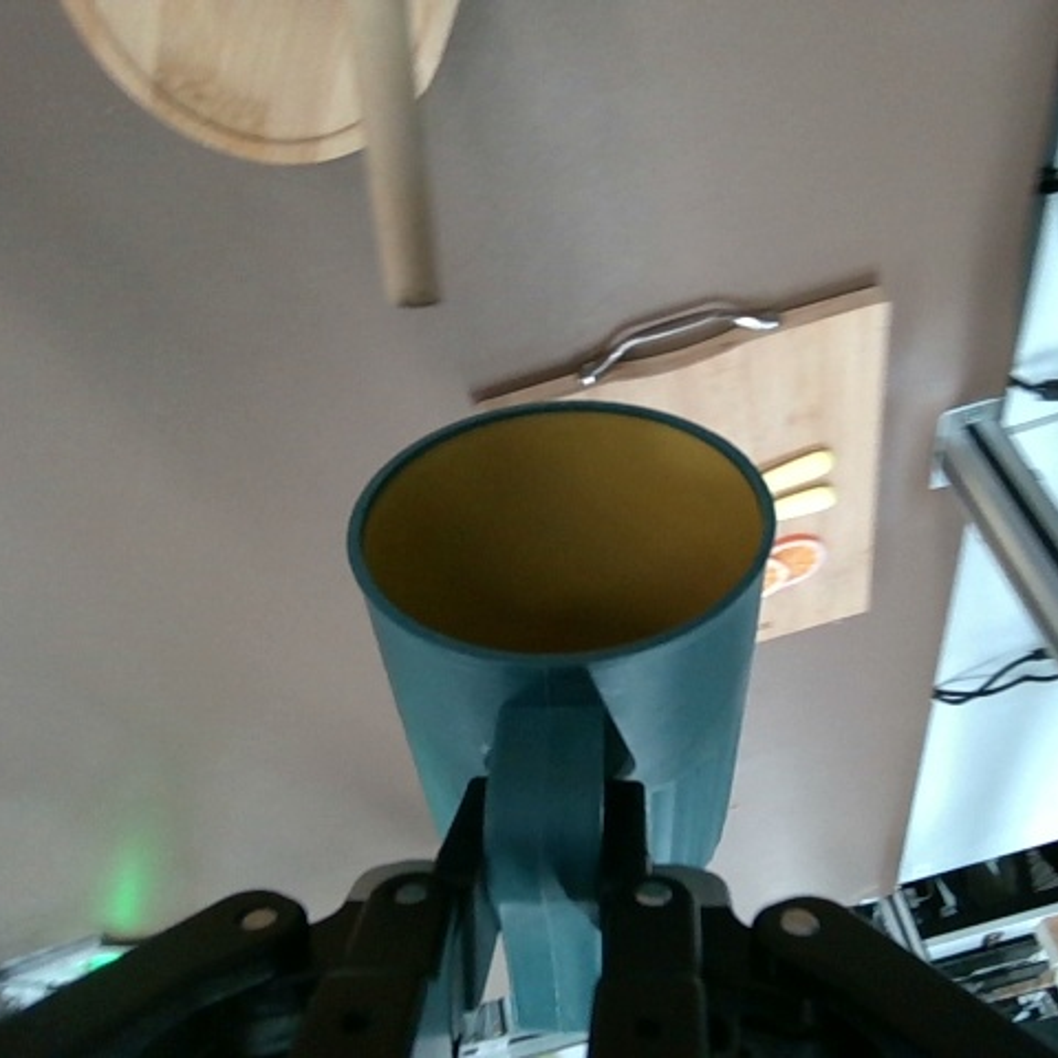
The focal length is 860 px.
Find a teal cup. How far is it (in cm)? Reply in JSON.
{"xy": [558, 560], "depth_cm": 21.5}
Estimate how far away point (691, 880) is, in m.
0.129
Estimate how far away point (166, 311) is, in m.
0.410
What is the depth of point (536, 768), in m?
0.135
